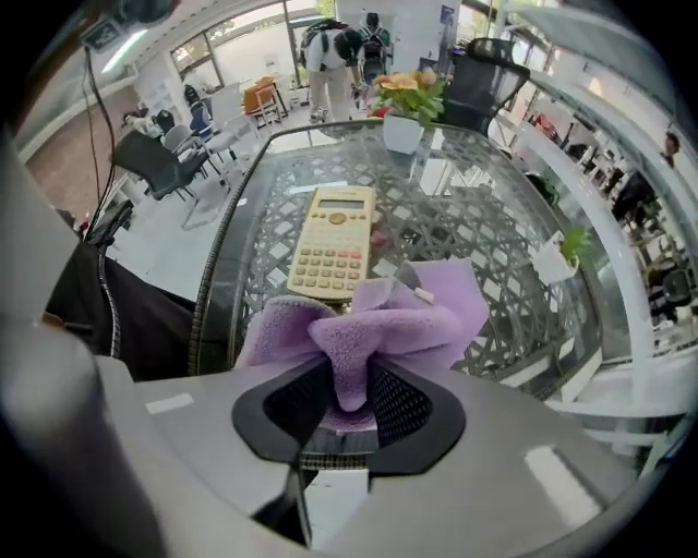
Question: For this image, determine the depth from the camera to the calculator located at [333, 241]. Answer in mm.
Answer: roughly 161 mm

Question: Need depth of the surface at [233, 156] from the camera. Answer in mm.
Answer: roughly 1339 mm

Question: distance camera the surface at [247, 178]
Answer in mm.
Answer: roughly 260 mm

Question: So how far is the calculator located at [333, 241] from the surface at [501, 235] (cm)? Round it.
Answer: roughly 25 cm

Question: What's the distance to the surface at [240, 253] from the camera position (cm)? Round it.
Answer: roughly 19 cm

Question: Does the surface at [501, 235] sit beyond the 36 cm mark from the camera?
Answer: no

